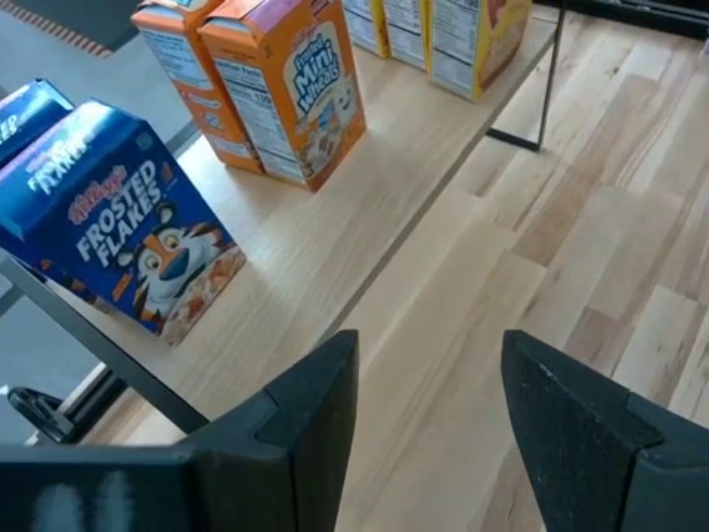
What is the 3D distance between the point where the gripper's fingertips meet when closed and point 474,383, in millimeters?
309

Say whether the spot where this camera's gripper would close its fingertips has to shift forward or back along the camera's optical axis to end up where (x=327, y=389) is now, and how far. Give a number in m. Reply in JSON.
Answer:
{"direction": "back", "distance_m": 0.033}

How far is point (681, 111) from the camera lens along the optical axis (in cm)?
49.6

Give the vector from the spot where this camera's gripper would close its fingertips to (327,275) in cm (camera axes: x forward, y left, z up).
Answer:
(19.6, 3.6, 1.4)

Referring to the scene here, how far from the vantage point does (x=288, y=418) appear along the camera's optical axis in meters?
0.07

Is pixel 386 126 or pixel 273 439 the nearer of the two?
pixel 273 439

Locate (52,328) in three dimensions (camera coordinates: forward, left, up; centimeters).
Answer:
(163.6, 98.4, -20.6)

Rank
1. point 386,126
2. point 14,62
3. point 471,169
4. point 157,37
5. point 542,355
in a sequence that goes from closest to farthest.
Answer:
point 542,355 → point 157,37 → point 386,126 → point 471,169 → point 14,62

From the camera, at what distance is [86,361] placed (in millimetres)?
1543

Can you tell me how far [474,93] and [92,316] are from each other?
30.2cm

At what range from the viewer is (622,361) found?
0.38 metres

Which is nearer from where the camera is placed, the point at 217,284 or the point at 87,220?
the point at 87,220

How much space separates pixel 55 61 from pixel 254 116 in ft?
9.14

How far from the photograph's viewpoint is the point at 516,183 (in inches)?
19.38

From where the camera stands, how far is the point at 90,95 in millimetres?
2289

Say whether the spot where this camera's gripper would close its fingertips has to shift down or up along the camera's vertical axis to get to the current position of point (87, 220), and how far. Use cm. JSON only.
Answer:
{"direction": "up", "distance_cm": 4.0}

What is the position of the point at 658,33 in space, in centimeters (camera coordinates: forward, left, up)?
(56.5, -37.9, 29.1)

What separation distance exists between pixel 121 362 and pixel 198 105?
0.17m

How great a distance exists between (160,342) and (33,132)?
0.432 ft

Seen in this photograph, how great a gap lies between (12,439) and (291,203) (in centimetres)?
156.3

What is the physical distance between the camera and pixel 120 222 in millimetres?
236

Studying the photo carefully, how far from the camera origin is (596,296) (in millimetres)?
411

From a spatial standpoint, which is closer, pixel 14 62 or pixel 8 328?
pixel 8 328

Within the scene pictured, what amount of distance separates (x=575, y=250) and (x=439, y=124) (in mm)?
192

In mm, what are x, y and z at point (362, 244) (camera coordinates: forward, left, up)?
(311, -6, 14)

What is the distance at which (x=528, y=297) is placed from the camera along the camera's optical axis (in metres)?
0.42

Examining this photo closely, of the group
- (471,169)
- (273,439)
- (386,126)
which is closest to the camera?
(273,439)
